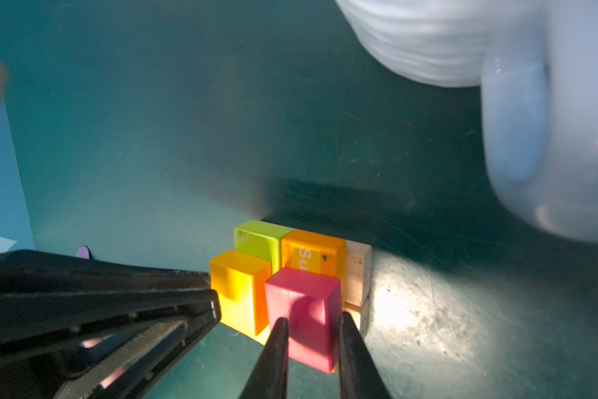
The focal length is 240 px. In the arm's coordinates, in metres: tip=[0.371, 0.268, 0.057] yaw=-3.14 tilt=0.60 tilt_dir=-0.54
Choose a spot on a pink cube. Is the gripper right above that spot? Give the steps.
Pink cube: at (307, 302)
Where the gripper would land: (304, 328)
Offset right in the image: about 0.003 m
Offset up in the image: about 0.013 m
Image right, in the arm's axes = (cos(yaw), sin(yaw)) = (cos(-3.14), sin(-3.14)) = (-1.000, -0.002)
Image up, in the arm's axes = (-sin(yaw), cos(yaw)) = (0.002, -1.000)
Move = offset right * image right + offset up * image up = 0.003 * (-1.000, -0.002) + 0.013 * (0.002, -1.000) = (-0.003, -0.013) m
Target = tip + move = (0.371, 0.268) + (-0.003, -0.013) = (0.368, 0.255) m
Length of the move = sqrt((-0.003)^2 + (-0.013)^2) = 0.013 m
Lined up (within 0.02 m)? 0.013 < 0.02, so yes
